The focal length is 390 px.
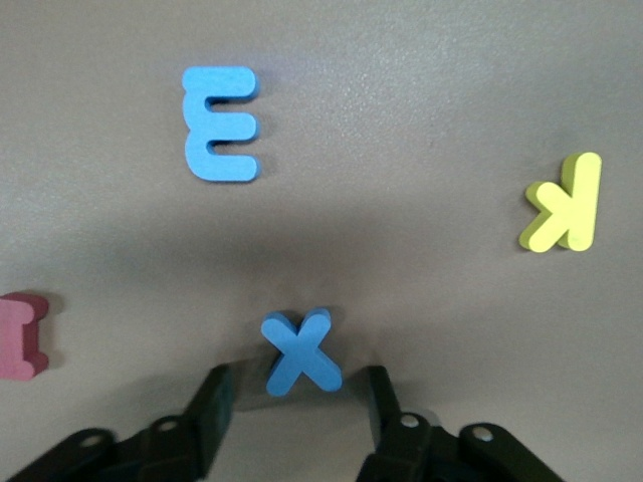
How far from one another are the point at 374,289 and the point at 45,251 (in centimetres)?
12.5

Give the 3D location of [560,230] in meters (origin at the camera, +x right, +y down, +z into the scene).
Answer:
(0.082, -0.004, 0.133)

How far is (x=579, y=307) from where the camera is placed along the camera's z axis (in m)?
0.147

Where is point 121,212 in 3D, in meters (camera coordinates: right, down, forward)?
(-0.074, -0.011, 0.142)

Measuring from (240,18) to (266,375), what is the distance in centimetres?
13.0

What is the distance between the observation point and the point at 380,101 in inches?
5.23

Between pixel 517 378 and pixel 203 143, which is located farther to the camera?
pixel 517 378

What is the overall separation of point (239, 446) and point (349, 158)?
0.411ft

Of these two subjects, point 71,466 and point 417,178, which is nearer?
point 71,466

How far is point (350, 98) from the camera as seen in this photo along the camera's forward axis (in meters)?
0.133

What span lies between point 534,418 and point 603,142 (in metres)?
0.109

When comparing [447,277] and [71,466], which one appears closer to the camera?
[71,466]

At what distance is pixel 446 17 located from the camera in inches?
4.99

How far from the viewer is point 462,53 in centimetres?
12.9

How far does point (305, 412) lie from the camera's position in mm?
158

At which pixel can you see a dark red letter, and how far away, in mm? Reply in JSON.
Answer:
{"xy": [20, 336], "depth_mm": 145}

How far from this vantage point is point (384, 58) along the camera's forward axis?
0.130 meters

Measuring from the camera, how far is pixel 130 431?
0.524 feet
